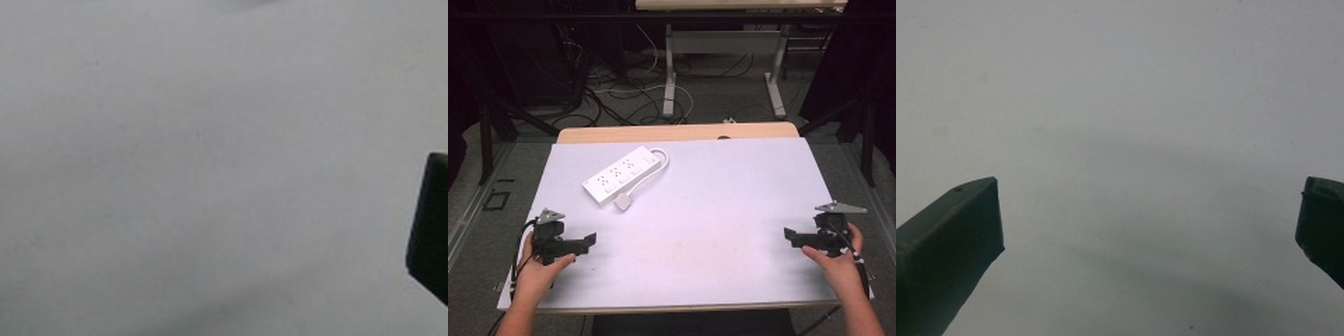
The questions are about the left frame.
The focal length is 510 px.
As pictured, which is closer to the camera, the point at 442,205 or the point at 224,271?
the point at 442,205

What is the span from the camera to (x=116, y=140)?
0.136 metres

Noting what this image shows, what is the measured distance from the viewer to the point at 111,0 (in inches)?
6.28

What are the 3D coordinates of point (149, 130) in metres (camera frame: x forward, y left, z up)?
(0.140, 0.021, 0.010)

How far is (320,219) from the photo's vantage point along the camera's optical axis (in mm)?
144

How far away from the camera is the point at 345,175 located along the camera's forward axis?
6.09 inches

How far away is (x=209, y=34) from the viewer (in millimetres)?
165

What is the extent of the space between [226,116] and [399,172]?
0.177 ft

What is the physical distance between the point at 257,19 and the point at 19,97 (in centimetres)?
8.4

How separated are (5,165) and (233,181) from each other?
60 mm

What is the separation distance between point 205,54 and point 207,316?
3.15 inches

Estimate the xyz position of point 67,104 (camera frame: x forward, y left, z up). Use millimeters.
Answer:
(136, 44, 18)

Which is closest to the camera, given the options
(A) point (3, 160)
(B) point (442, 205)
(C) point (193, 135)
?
(B) point (442, 205)

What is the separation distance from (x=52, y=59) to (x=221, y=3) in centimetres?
6.3

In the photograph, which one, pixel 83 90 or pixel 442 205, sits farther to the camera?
pixel 83 90

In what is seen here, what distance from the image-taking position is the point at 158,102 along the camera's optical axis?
14.6 centimetres

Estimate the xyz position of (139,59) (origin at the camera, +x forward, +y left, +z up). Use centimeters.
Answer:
(15.1, 2.6, 3.3)

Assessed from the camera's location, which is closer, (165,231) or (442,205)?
(442,205)

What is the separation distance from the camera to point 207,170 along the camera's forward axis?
140mm

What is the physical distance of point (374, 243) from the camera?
146mm

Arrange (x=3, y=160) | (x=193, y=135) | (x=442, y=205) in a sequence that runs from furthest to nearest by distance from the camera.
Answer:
(x=193, y=135) → (x=3, y=160) → (x=442, y=205)

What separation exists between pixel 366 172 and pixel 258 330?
0.196ft

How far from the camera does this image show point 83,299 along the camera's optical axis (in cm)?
11.3
